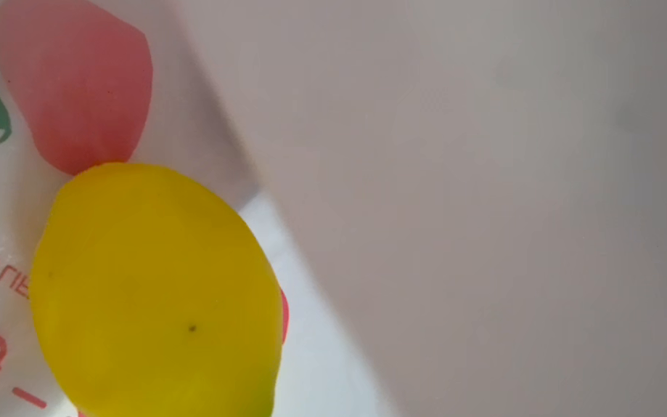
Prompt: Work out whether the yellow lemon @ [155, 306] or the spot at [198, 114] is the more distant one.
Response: The spot at [198, 114].

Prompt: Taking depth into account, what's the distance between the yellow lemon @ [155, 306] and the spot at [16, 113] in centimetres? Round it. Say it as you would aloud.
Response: Seven centimetres.

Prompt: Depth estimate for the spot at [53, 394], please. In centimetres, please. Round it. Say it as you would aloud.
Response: Fifteen centimetres.

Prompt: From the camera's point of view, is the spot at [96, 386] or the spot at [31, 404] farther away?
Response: The spot at [31, 404].

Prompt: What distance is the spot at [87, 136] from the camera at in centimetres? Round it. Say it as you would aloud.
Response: Fifteen centimetres.

